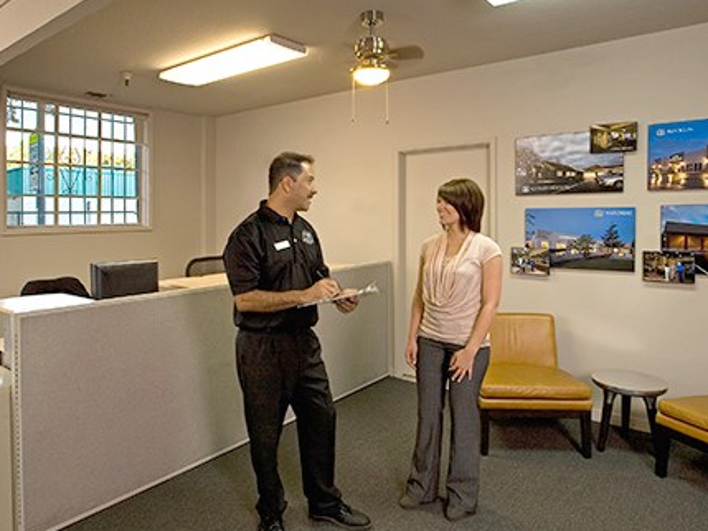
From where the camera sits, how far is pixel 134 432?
9.01ft

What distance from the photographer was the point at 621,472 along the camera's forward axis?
306 centimetres

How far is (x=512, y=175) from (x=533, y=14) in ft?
3.96

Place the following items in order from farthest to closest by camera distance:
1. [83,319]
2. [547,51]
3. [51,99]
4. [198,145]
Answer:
[198,145] → [51,99] → [547,51] → [83,319]

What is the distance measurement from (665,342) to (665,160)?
1133mm

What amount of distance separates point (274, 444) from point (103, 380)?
898 mm

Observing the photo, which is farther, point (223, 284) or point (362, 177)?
point (362, 177)

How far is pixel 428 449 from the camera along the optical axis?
2602 mm

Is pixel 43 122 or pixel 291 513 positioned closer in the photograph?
pixel 291 513

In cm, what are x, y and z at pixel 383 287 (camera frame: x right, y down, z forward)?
(25, 19, 481)

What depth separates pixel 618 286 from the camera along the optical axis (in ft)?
12.3

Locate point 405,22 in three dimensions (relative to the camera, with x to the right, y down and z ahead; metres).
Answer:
(0.29, -1.41, 3.30)

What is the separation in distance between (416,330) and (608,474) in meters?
1.37

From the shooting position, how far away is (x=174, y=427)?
116 inches

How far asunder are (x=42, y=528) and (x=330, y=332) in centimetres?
224

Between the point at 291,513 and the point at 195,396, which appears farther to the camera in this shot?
the point at 195,396

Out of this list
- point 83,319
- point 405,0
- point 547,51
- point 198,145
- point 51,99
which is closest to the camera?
point 83,319

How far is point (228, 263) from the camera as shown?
2.27 meters

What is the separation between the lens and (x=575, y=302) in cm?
392

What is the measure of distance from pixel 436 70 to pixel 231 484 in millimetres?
3273

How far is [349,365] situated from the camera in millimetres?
4413

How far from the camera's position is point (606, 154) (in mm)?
3740

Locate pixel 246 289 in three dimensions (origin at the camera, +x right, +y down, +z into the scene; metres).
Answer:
(-0.43, 0.10, 2.24)
